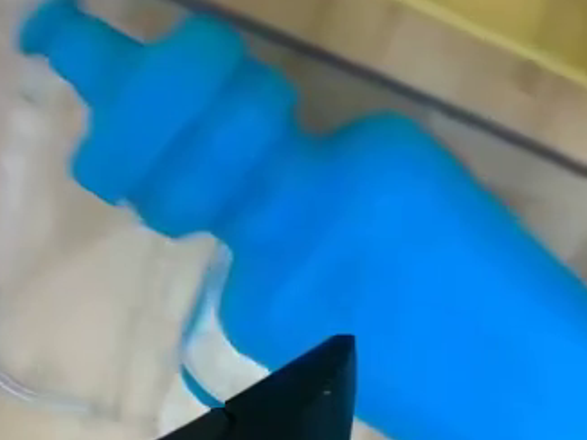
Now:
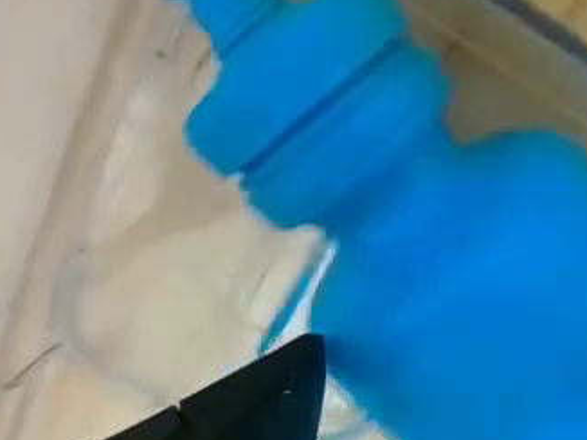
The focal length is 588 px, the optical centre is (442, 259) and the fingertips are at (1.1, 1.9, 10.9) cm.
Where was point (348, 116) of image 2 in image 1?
[214, 133]
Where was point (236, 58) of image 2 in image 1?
[103, 102]
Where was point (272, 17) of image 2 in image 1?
[129, 61]
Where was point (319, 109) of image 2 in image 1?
[188, 131]
